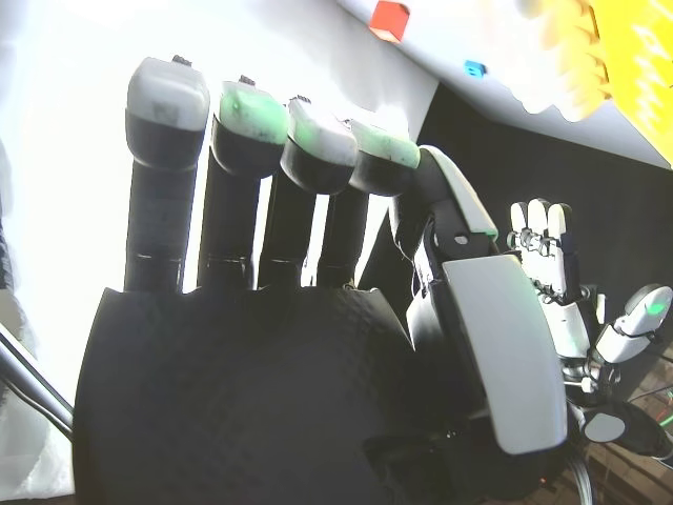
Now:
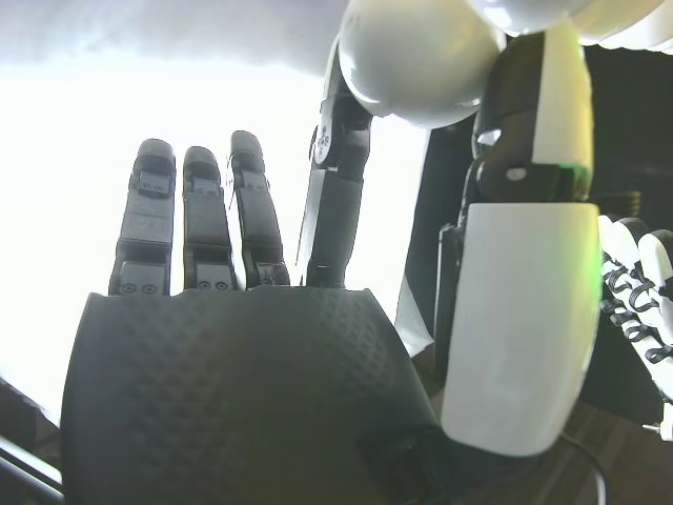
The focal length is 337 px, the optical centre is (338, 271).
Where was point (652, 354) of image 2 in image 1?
[550, 298]
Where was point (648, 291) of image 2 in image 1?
[548, 246]
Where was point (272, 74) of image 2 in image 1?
[318, 77]
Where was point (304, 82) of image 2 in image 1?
[335, 94]
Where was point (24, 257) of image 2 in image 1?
[88, 117]
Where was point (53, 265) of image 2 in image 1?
[106, 136]
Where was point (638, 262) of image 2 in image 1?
[546, 229]
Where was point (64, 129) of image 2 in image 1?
[170, 39]
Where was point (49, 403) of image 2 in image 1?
[32, 264]
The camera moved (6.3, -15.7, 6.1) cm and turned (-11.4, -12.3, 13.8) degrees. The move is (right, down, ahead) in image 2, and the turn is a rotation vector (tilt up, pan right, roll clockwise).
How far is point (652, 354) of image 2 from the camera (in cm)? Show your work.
In image 1: (550, 298)
Lens distortion: too large to triangulate
Estimated depth ~ 22.6 cm
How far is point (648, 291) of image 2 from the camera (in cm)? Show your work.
In image 1: (548, 246)
Lens distortion: too large to triangulate
Estimated depth ~ 20.9 cm
